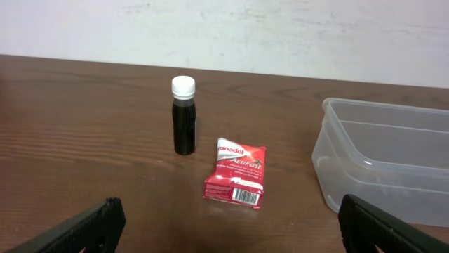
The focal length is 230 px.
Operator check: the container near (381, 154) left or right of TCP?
Right
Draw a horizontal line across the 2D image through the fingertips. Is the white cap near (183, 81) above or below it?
Above
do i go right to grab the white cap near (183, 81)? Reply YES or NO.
NO
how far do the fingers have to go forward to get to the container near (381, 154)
24.4 cm
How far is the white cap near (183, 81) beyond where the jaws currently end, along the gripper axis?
21.6 cm
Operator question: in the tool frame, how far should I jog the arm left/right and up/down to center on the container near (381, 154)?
25.7 cm to the right, then 13.3 cm down
